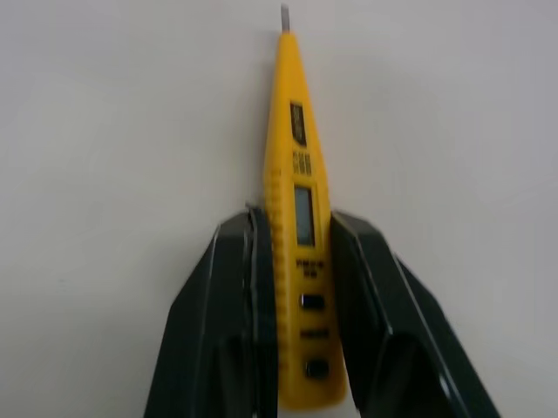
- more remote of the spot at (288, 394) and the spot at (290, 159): The spot at (290, 159)
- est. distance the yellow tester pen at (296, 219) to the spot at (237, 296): 3.2 cm
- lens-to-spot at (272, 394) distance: 6.1 cm
